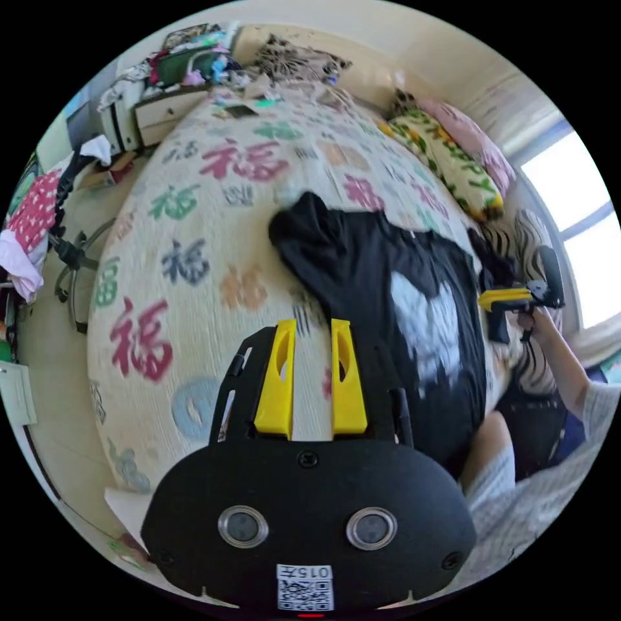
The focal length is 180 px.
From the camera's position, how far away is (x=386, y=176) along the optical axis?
51.1 cm

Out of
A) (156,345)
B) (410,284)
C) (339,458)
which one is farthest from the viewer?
(410,284)

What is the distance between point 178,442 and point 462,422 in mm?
640

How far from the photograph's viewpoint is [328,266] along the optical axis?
0.31m

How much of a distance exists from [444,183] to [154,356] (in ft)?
4.98

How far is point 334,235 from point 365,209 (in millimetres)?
176

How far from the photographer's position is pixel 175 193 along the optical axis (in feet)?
0.88

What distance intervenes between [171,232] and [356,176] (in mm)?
510

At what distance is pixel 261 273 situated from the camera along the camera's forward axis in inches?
10.98

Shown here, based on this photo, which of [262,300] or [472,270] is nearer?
[262,300]

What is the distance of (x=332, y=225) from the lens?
1.082 ft

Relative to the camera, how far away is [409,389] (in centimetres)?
32.7

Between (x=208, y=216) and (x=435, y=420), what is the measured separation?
0.65m

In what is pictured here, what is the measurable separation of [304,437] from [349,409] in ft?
0.78

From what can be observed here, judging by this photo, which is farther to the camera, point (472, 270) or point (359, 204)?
point (472, 270)

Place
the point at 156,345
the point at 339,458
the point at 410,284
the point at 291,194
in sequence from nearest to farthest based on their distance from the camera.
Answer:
1. the point at 339,458
2. the point at 156,345
3. the point at 291,194
4. the point at 410,284

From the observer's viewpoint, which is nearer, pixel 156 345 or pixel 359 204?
pixel 156 345

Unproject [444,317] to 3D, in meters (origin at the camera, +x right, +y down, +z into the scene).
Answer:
(0.346, 0.000, 0.410)

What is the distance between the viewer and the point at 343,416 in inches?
2.53

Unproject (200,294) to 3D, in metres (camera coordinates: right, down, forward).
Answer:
(-0.173, -0.035, 0.248)

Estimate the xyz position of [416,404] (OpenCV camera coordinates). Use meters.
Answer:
(0.219, 0.186, 0.326)

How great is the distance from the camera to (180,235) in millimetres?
257

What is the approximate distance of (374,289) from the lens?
1.143ft
